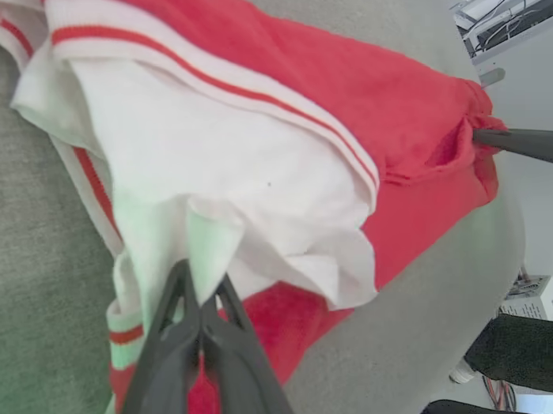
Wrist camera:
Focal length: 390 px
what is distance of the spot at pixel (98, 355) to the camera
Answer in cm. approx. 11.4cm
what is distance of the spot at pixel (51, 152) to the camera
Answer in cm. approx. 11.8cm
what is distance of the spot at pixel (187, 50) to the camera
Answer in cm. approx. 14.8cm
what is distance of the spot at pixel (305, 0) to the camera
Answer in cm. approx. 28.3cm
